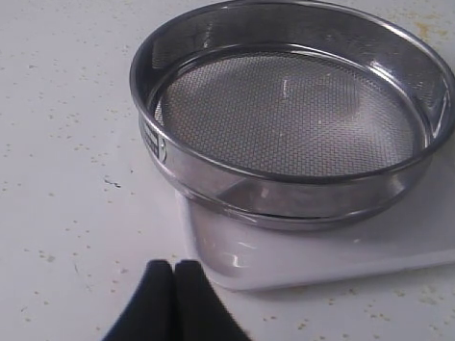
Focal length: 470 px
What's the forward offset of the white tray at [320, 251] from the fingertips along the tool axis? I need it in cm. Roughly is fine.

About 14 cm

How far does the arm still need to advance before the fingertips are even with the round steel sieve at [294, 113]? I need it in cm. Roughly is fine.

About 24 cm

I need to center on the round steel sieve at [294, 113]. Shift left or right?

Right

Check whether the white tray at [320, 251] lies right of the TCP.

Yes

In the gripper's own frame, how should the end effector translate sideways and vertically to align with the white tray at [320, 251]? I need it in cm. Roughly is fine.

Right 9 cm; down 7 cm

